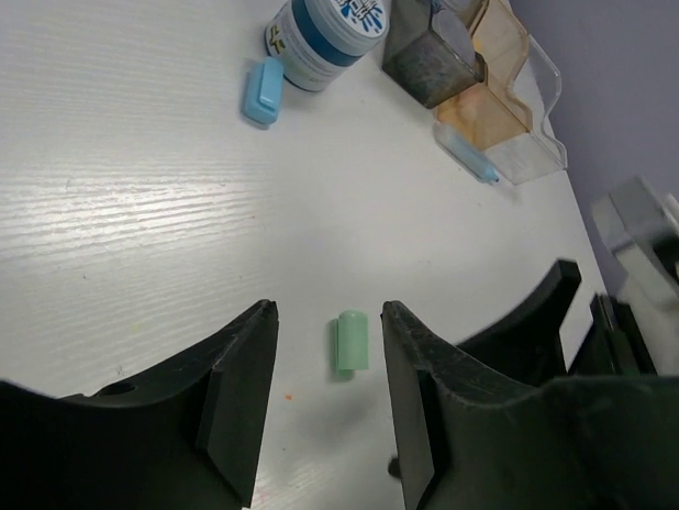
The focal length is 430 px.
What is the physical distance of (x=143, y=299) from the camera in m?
0.223

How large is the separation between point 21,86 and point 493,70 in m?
0.493

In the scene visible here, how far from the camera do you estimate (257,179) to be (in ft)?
0.944

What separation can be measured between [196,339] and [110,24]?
0.612 ft

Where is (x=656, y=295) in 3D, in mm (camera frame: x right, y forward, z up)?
(114, 151, -14)

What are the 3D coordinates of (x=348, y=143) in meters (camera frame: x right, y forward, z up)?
(0.008, 0.354, 0.091)

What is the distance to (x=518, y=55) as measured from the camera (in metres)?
0.506

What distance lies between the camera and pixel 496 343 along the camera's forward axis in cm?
23.9

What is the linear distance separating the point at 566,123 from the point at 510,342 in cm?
61.0

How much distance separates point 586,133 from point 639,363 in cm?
62.8

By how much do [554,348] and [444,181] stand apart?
0.236m

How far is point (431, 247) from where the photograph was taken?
39.1 cm

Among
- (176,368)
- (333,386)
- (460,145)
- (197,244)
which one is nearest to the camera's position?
(176,368)

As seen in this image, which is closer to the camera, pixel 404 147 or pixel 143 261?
pixel 143 261

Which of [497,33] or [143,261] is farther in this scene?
[497,33]

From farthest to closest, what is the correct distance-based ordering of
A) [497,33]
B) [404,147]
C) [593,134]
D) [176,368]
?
[593,134]
[497,33]
[404,147]
[176,368]

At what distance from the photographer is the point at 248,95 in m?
0.290

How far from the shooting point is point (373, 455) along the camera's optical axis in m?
0.291

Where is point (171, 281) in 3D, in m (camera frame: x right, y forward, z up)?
(-0.091, 0.235, -0.015)

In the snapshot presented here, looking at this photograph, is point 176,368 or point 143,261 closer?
point 176,368

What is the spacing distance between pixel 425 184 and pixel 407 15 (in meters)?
0.159

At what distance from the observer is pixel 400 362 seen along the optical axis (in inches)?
4.04

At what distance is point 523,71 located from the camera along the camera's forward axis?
65.3 cm
